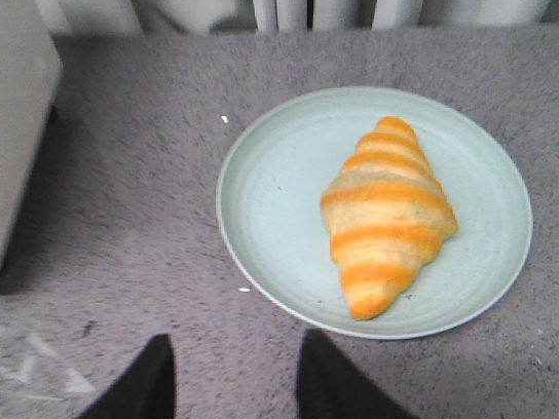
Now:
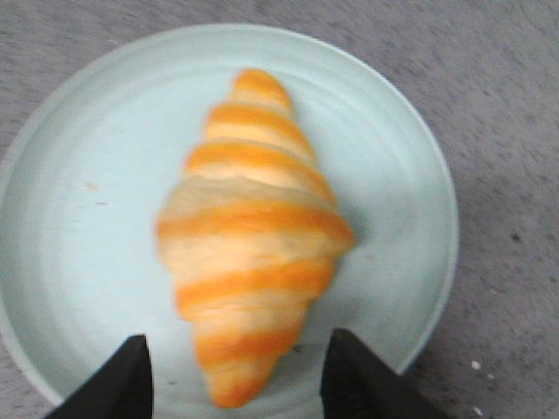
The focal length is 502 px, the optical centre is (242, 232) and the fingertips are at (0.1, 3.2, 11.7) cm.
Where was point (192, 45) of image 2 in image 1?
[351, 99]
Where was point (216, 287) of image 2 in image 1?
[364, 233]
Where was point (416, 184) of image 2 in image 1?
[503, 203]
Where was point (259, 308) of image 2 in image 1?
[392, 251]
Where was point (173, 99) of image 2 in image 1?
[331, 131]
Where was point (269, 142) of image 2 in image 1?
[404, 154]
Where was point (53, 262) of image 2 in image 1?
[247, 218]
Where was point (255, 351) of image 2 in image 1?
[386, 278]
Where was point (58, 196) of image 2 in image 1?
[252, 180]
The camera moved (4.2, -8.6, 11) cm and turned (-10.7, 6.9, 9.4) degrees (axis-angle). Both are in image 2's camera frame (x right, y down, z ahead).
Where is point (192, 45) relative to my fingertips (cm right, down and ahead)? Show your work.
Match in image 1: (351, 99)
Lens distortion: small
Corrected for the turn = (351, 99) rotated by (10.7, -6.9, -9.4) degrees = (262, -17)
Shift in x = 262 - 192 = 70 px
Pixels from centre = 262 - 242 = 20 px
Depth = (focal length * move right - pixels from centre * move ahead) / shift = (502 * 4.2 - 20 * 11) / 70 = (2108.4 - 220) / 70 = 1888.4 / 70 = 27.0 cm
Right of the camera = (x - centre x) * depth / focal length = (192 - 242) * 27.0 / 502 = -2.7 cm
Down from the camera = (y - centre y) * depth / focal length = (45 - 232) * 27.0 / 502 = -10.1 cm
From the fingertips = (right, down, depth) - fingertips = (-2.7, -10.1, 27.0) - (0.1, 3.2, 11.7) = (-2.8, -13.3, 15.3) cm
Is that point where the fingertips would close? no
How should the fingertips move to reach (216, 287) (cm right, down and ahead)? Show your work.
Match in image 1: (364, 233)
Lens distortion: small
Corrected for the turn = (364, 233) rotated by (10.7, -6.9, -9.4) degrees = (294, 124)
Shift in y = 124 - 287 = -163 px
Pixels from centre = 124 - 232 = -108 px
Depth = (focal length * move down - pixels from centre * move ahead) / shift = (502 * (-8.6) - (-108) * 11) / (-163) = (-4317.2 - (-1188)) / (-163) = -3129.2 / (-163) = 19.2 cm
Right of the camera = (x - centre x) * depth / focal length = (216 - 242) * 19.2 / 502 = -1.0 cm
Down from the camera = (y - centre y) * depth / focal length = (287 - 232) * 19.2 / 502 = 2.1 cm
From the fingertips = (right, down, depth) - fingertips = (-1.0, 2.1, 19.2) - (0.1, 3.2, 11.7) = (-1.1, -1.1, 7.5) cm
Is that point where the fingertips would close? no
